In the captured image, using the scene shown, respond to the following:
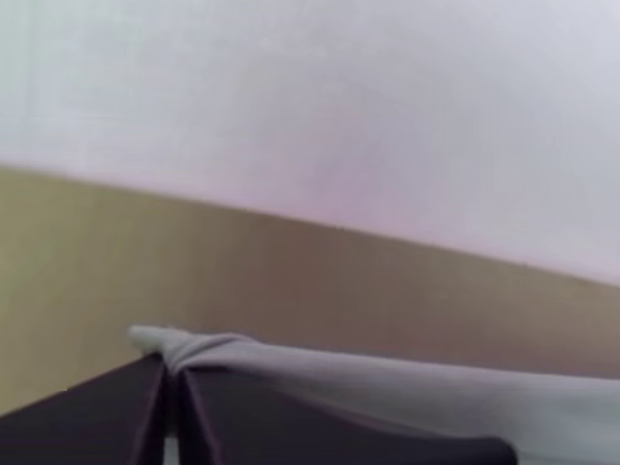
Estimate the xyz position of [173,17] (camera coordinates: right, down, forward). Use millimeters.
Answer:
(-46, -79, 163)

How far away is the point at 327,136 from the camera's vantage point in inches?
8.76

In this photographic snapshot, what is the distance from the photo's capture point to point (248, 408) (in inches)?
2.64

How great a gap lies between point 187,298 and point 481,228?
191 millimetres

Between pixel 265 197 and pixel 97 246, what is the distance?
0.287 feet

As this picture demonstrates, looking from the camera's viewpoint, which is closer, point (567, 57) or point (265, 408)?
point (265, 408)

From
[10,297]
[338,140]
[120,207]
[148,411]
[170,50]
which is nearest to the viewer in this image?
[148,411]

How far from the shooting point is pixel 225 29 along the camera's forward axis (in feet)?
0.563

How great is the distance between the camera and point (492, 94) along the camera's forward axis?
0.722 feet

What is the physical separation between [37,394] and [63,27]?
0.133 m

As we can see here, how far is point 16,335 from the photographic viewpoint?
0.475 feet

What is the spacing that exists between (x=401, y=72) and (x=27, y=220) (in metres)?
0.168

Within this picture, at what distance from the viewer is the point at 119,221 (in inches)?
7.58

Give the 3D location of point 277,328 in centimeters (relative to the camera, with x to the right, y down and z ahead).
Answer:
(-1.2, 3.8, 19.5)

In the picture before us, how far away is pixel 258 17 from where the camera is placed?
171 mm

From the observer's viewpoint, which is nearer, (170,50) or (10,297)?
(10,297)

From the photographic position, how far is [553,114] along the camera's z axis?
0.237 metres

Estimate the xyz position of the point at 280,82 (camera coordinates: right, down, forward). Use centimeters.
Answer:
(-1.0, -6.1, 19.5)

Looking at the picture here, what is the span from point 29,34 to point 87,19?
0.95 inches

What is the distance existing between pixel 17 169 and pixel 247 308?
118 millimetres

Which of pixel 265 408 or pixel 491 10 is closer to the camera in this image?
pixel 265 408

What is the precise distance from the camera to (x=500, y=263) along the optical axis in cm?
29.2

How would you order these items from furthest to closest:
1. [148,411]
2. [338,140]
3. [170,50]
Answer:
[338,140], [170,50], [148,411]
